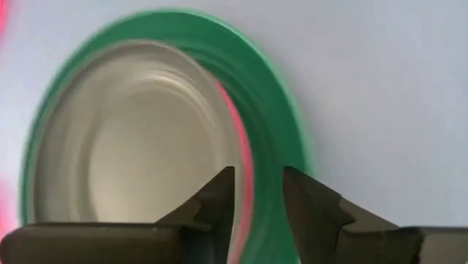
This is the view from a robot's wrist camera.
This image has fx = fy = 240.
whats the distance to the green plate at column 189, row 29 from the gripper fingers
11.3 cm
